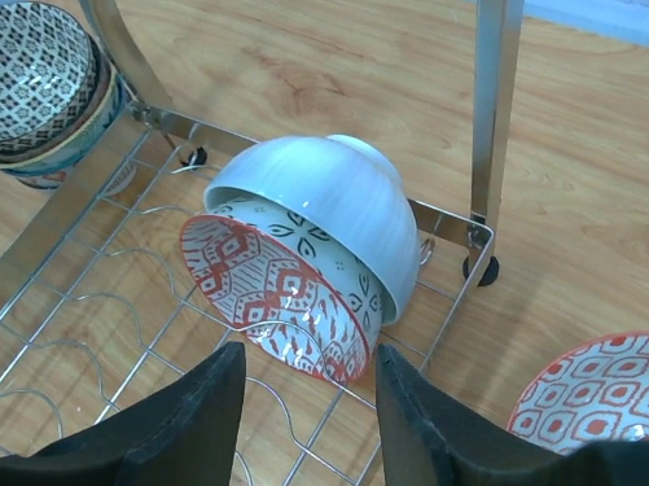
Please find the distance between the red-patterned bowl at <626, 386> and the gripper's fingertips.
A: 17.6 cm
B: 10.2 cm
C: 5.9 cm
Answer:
A: 17.6 cm
